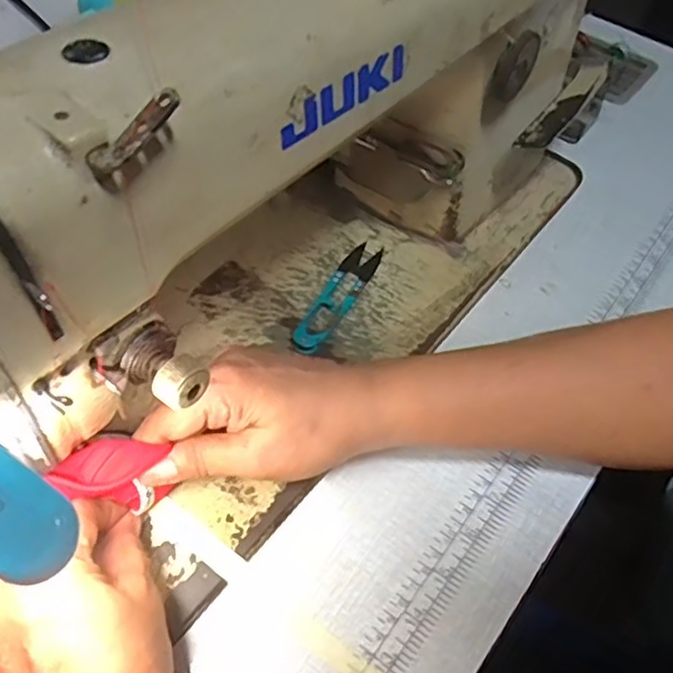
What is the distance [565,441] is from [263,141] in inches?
8.09

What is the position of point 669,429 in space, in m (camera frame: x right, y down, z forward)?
(0.158, 0.044, 0.309)

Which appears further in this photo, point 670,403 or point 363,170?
point 363,170

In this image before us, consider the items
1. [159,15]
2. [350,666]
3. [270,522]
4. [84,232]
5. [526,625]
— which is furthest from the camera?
[526,625]

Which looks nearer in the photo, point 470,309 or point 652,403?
point 652,403

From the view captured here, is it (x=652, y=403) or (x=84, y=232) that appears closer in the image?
(x=84, y=232)

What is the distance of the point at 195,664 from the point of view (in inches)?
11.73

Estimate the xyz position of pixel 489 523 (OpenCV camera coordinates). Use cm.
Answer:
(8.1, 9.8, 34.2)

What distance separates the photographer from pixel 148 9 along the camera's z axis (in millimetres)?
220

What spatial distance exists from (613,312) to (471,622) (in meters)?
0.227

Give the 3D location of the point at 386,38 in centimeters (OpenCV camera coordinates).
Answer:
(2.0, -12.1, 26.5)

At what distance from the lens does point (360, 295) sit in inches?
16.94

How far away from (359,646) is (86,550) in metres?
0.133

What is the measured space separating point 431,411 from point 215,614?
0.468 feet

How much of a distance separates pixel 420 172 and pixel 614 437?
199mm

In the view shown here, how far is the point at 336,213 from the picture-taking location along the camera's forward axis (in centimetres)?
47.4

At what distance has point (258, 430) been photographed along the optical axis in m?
0.312

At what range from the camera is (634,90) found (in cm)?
57.5

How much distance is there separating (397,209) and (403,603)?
26.4 centimetres

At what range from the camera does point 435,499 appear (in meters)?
0.349

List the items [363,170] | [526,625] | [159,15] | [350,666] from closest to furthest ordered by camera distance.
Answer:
[159,15]
[350,666]
[363,170]
[526,625]

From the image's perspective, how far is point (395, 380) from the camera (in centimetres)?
33.2

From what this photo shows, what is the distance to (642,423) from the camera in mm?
310
